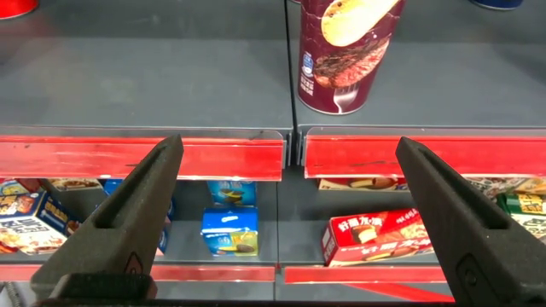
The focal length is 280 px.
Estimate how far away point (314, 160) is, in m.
0.242
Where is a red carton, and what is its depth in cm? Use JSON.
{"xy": [386, 234], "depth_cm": 48.0}
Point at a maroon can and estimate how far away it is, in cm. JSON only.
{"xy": [347, 26], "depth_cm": 18.1}
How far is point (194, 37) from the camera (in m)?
0.322
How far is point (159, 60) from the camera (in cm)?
29.3
